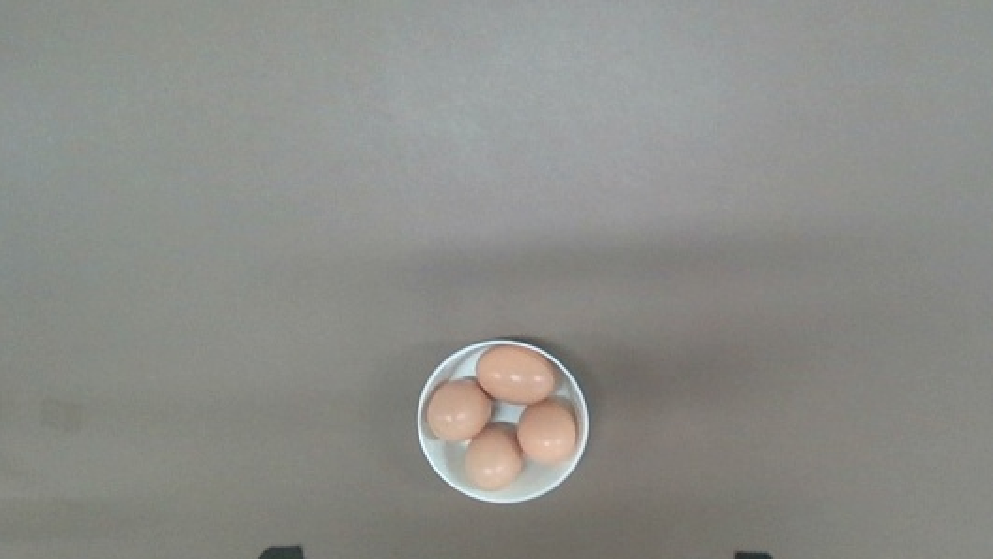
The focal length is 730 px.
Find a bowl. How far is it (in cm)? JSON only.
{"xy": [446, 456], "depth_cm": 52.7}
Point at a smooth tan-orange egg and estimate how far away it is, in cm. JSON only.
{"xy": [546, 431], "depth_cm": 50.8}
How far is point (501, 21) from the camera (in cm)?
50.5
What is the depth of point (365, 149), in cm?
52.0
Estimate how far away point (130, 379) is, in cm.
55.0
